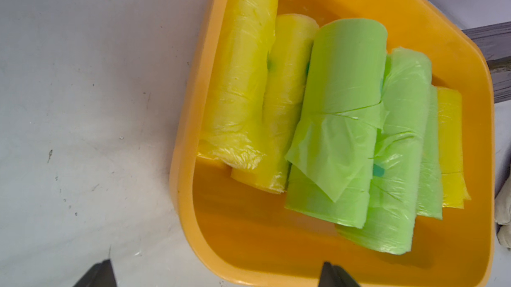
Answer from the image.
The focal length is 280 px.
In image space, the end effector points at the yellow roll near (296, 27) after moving up.
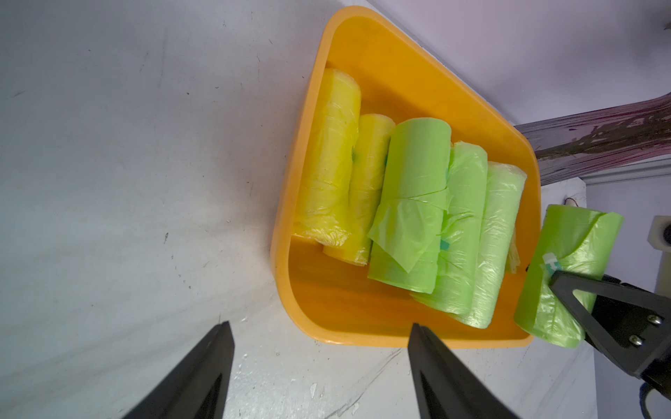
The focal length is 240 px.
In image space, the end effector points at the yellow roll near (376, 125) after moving up.
